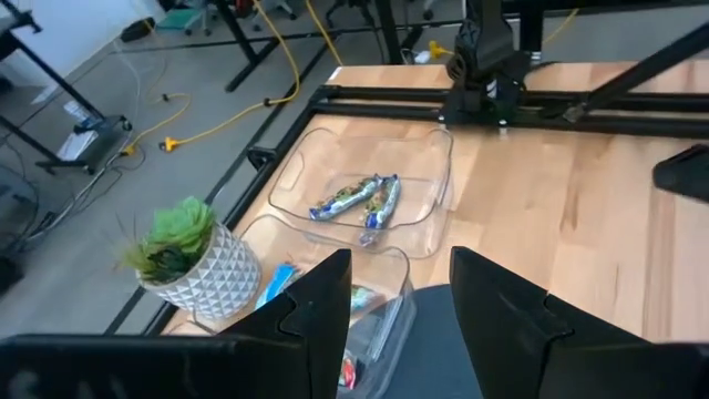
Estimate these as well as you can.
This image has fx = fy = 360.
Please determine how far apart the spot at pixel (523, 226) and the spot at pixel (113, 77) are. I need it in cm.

approx 486 centimeters

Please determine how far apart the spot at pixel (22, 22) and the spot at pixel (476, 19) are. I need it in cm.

approx 312 centimeters

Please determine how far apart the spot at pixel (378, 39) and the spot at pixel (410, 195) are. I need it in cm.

approx 245 centimeters

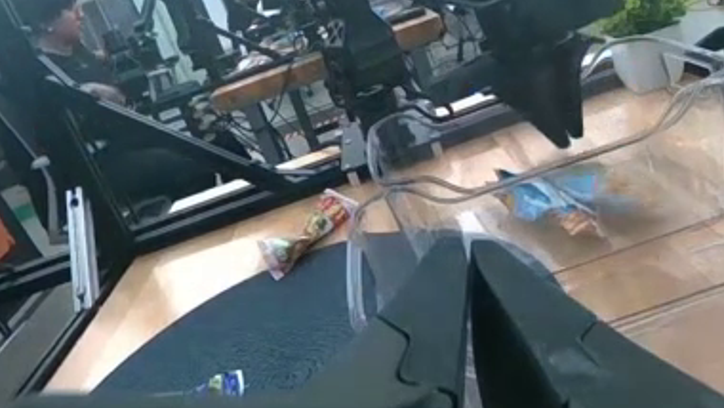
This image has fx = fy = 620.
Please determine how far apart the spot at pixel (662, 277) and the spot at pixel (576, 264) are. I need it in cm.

approx 6 centimeters

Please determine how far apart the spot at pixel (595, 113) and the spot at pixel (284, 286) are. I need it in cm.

approx 40 centimeters

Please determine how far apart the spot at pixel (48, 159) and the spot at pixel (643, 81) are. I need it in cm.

approx 70 centimeters

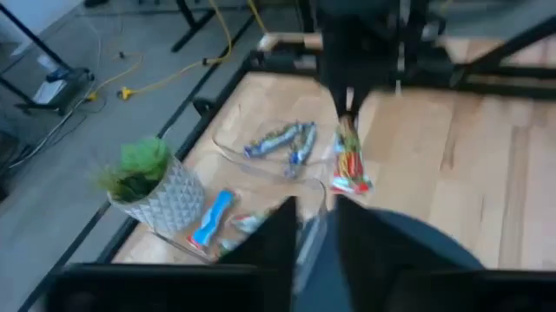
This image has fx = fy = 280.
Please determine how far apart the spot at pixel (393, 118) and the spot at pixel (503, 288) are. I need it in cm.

approx 59 centimeters

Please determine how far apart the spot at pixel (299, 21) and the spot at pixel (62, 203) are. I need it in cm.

approx 243 centimeters

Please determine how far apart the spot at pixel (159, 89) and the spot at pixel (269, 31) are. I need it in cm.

approx 114 centimeters

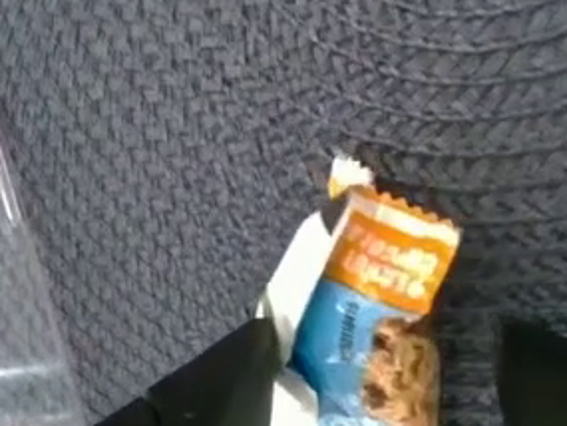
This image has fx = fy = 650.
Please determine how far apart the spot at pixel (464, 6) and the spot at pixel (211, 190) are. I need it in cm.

approx 6 centimeters

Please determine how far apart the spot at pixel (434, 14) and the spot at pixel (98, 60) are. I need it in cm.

approx 7 centimeters

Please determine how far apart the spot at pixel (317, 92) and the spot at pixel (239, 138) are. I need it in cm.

approx 2 centimeters

